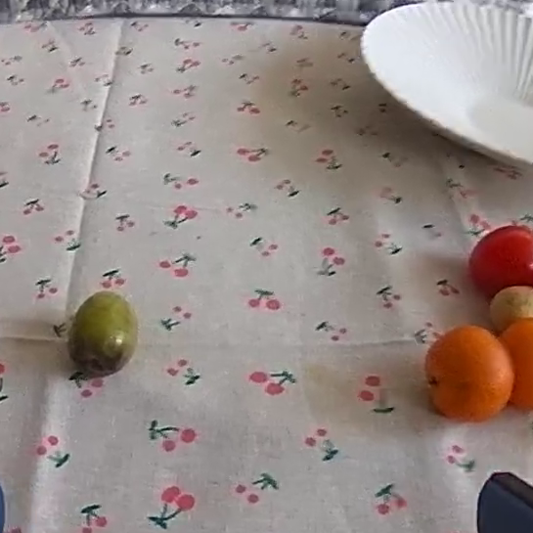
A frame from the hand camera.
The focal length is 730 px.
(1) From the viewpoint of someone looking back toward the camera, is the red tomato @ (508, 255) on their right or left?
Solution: left
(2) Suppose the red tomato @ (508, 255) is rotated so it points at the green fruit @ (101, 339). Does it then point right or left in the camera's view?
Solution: left
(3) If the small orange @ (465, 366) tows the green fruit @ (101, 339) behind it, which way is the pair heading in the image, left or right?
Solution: right
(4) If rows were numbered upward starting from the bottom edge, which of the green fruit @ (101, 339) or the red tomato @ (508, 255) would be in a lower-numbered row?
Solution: the green fruit
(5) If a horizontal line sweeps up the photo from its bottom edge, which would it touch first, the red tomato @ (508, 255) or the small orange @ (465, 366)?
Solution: the small orange
